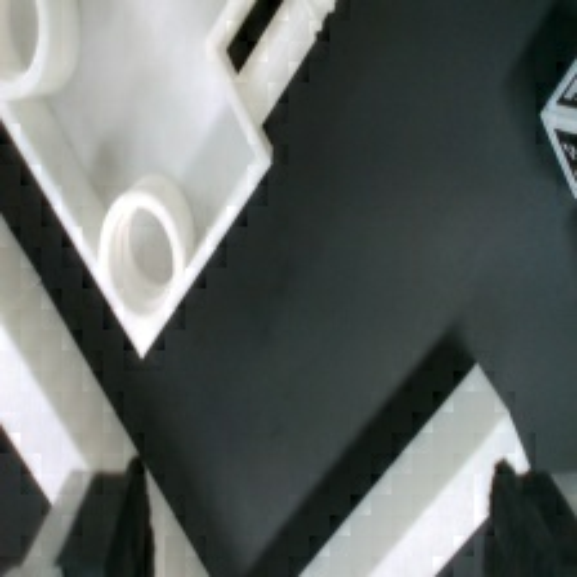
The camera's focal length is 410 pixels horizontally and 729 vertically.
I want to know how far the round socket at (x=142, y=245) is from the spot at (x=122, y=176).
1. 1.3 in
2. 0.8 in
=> 2
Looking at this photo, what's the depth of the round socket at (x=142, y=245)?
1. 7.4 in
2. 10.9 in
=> 1
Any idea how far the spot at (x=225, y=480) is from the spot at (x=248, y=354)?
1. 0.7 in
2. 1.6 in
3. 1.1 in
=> 2
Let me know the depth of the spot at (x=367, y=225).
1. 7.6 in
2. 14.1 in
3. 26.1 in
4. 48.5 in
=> 1
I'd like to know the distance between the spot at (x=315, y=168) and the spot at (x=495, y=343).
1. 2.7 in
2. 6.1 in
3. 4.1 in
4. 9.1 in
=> 3
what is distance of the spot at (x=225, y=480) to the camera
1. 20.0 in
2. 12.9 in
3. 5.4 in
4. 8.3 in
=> 4
